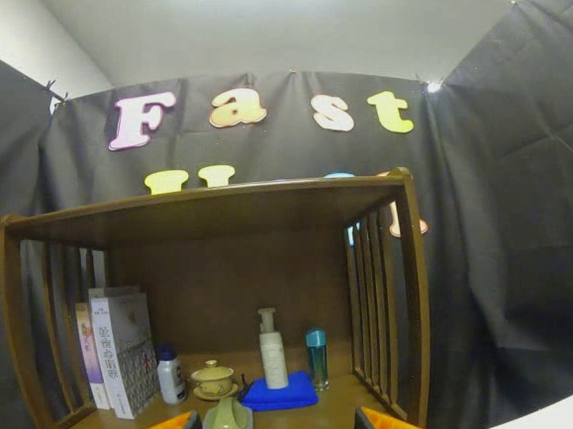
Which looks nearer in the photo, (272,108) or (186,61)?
(272,108)

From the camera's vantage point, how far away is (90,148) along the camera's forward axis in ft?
3.654

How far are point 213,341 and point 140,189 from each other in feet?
2.467

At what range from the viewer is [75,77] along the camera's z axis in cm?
184.9

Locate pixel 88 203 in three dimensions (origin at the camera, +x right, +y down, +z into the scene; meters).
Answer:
(-0.722, -0.083, 1.042)

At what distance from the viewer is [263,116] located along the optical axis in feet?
4.268

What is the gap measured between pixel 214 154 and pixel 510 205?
3.560 feet

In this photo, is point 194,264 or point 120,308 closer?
point 120,308

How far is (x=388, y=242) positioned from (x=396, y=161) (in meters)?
0.933

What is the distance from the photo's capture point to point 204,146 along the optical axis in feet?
3.970

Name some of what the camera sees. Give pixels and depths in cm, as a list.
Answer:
- small white bottle (171, 375): 48.4 cm
- blue cloth (282, 398): 46.3 cm
- lidded cup (214, 378): 49.4 cm
- pump bottle (272, 352): 54.8 cm
- brown wooden cabinet (230, 243): 68.6 cm
- blue tumbler (317, 355): 53.8 cm

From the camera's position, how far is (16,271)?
1.078ft

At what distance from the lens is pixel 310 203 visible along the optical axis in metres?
0.434

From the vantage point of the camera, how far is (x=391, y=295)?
42.8cm

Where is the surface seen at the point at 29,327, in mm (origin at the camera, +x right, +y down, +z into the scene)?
(-833, 363, 735)

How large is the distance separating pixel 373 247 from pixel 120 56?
9.398 feet

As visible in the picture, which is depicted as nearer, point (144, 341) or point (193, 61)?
point (144, 341)

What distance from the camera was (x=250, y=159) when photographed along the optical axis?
120.7cm
